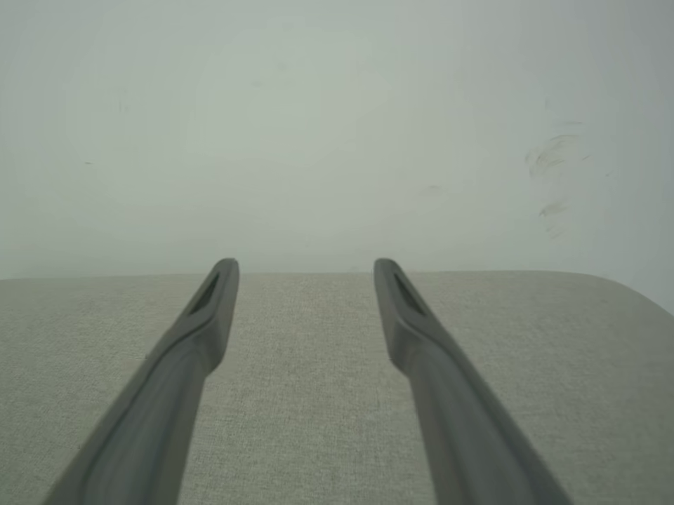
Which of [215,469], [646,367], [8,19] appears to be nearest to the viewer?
[215,469]

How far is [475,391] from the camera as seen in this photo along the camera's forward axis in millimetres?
66

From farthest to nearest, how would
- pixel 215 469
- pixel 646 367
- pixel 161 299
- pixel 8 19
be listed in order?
pixel 8 19
pixel 161 299
pixel 646 367
pixel 215 469

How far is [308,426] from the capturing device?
24.6cm

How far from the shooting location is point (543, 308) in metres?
0.386

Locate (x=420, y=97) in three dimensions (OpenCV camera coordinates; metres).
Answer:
(0.133, -0.253, 0.562)

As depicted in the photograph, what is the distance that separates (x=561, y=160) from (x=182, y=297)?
63.3 cm

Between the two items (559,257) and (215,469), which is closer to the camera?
(215,469)

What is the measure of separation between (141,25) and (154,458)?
0.698m

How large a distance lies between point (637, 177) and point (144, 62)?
0.863 metres

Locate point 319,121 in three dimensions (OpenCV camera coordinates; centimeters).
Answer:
(-3.0, -22.5, 58.0)

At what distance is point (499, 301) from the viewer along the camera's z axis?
0.398m

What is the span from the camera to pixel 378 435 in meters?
0.242

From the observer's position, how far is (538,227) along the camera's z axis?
64.3 cm

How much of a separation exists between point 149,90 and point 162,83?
0.029 meters

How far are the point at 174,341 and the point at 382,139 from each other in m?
0.570

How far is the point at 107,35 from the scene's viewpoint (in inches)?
21.00

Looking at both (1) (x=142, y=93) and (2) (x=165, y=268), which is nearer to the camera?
(1) (x=142, y=93)

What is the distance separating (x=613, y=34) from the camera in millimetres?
520

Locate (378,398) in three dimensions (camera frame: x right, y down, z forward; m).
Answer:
(0.031, 0.113, 0.270)

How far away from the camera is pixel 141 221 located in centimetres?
66.7

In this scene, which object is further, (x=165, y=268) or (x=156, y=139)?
(x=165, y=268)

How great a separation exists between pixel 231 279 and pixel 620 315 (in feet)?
1.423
